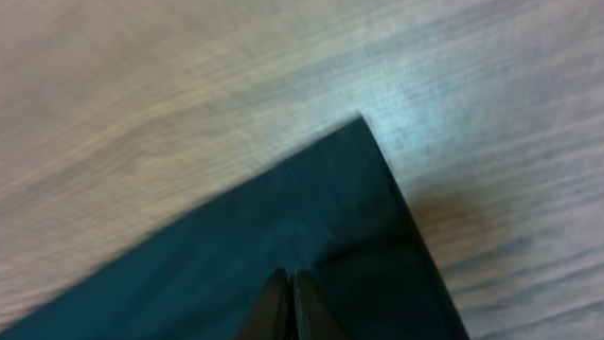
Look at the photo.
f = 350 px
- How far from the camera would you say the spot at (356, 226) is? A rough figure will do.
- The estimated depth of the spot at (356, 226) from the camera is 14 cm.
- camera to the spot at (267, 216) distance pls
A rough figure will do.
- The z-distance from the camera to the spot at (267, 216) is 15 cm.
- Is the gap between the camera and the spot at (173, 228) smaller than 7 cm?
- nope
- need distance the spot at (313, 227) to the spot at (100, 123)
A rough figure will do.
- The distance of the spot at (313, 227) from the spot at (100, 123) is about 13 cm.
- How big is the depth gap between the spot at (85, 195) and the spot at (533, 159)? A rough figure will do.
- The front-to-back separation from the spot at (533, 159) back to the spot at (85, 195) is 6 cm.
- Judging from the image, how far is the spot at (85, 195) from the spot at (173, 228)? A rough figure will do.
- The distance of the spot at (85, 195) from the spot at (173, 228) is about 6 cm.
